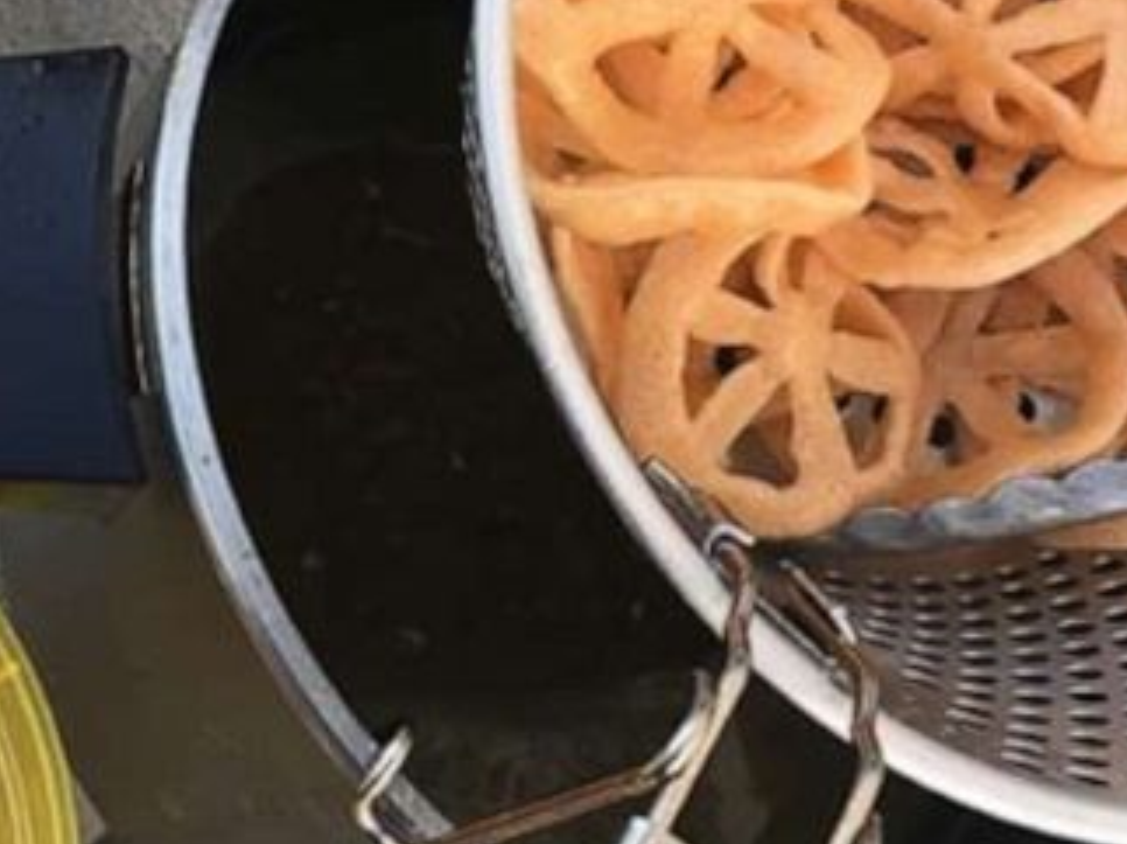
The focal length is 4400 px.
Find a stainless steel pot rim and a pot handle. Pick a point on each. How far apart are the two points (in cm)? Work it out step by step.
Stainless steel pot rim: pixel (190, 386), depth ≈ 78.6 cm
Pot handle: pixel (12, 278), depth ≈ 79.4 cm
Difference across the image ≈ 3.8 cm
Depth difference = 79.4 - 78.6 = 0.8 cm
Total distance = √(difference across the image² + depth difference²) = √(3.8² + 0.8²) = 3.9 cm
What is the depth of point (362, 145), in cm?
89.2
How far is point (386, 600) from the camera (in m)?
0.861
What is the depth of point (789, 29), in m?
0.799
